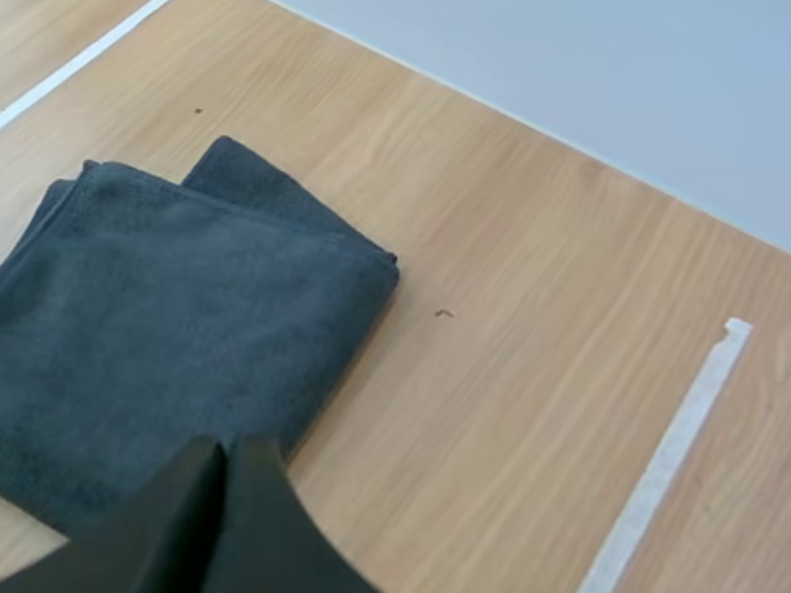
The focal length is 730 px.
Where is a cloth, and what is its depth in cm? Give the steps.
Pixel: (159, 313)
Edges: (19, 505), (277, 170)
Size in pixels = √((277 − 19)² + (505 − 170)²) = 423 px
Physical size ≈ 22.4 cm
Depth = focal length × physical size / size in pixels = 730 × 22.4 / 423 = 38.7 cm
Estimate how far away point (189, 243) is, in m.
0.409
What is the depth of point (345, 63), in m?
0.503
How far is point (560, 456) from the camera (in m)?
0.349
